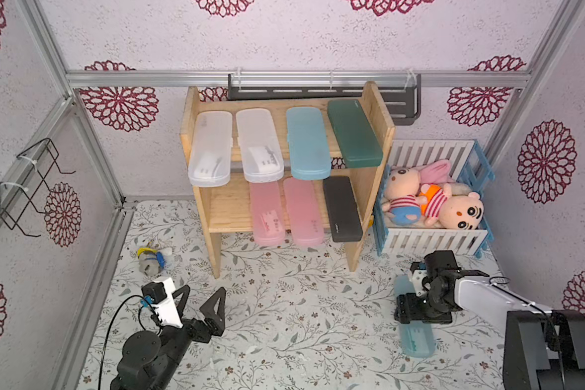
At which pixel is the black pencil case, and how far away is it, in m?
(344, 214), 0.896 m
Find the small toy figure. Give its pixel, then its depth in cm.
(151, 262), 101.8 cm
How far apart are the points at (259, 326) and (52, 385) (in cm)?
52.3
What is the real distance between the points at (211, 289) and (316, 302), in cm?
29.0
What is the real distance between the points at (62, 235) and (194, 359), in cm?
48.2
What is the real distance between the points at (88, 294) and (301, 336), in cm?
62.3
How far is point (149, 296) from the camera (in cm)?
61.9
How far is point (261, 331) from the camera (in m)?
0.939
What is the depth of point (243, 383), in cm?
85.7
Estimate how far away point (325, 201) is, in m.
0.933
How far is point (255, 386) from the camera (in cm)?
85.6
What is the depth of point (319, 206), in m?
0.920
